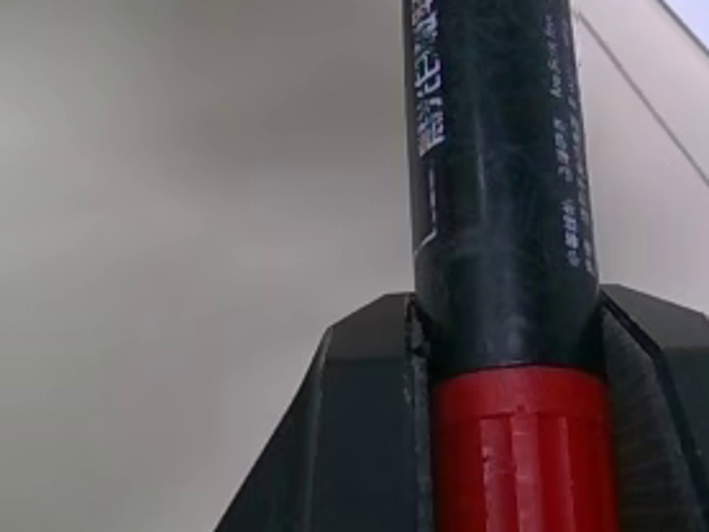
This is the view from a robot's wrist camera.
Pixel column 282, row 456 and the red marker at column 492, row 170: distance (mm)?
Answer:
36 millimetres
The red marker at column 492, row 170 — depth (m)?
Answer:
It's roughly 0.094 metres from the lens.
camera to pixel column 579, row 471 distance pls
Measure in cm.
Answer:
Somewhere near 7.9 centimetres.
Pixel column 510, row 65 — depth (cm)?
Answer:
Pixel column 510, row 65 sits about 9.8 centimetres away.
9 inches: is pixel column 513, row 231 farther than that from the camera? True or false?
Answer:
False.
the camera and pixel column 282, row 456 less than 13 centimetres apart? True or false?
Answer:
True.
